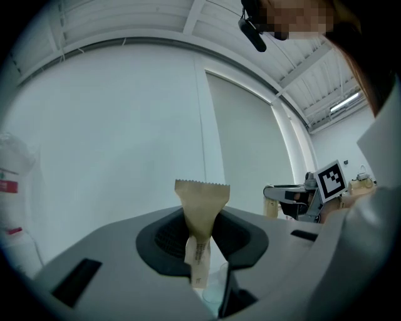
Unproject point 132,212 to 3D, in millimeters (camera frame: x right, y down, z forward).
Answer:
(-241, 186, 268)

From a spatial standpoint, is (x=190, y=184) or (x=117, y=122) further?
(x=117, y=122)

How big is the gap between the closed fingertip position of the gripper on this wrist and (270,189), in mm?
192

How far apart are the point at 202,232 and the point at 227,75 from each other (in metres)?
1.67

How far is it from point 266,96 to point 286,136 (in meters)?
0.85

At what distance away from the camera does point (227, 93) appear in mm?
1010

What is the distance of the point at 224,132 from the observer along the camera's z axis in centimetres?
77.4

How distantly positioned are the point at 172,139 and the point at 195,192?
0.35 meters

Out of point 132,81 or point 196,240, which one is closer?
point 196,240

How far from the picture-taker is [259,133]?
102.2 centimetres

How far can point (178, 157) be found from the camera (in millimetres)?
385

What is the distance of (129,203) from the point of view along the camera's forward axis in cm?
27.2

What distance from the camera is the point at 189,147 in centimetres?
41.4

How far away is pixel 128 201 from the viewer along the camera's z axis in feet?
0.89

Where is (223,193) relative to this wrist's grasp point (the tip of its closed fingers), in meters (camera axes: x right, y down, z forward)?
(0.014, -0.019, -0.021)

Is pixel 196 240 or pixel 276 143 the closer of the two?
pixel 196 240

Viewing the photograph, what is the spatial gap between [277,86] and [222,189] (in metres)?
2.38

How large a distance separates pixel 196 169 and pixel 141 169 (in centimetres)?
21.9

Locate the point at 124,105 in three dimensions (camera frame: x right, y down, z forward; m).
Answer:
(-0.377, -0.267, 0.351)

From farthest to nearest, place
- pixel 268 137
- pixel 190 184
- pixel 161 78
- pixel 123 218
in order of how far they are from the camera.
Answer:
pixel 268 137 > pixel 161 78 > pixel 123 218 > pixel 190 184

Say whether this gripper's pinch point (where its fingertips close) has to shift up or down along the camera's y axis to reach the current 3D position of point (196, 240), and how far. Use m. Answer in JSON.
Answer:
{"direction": "down", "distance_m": 0.047}

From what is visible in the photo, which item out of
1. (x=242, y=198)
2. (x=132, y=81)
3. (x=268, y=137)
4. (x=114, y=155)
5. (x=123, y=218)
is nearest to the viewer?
(x=123, y=218)

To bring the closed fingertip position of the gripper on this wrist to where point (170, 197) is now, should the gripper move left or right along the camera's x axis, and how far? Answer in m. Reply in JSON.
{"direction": "left", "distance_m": 0.122}

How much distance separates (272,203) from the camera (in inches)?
7.65

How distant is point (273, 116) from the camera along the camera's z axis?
1.44 m

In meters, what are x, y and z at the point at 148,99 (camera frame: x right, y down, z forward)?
(-0.274, -0.311, 0.405)

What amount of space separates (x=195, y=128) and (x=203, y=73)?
25.19 inches
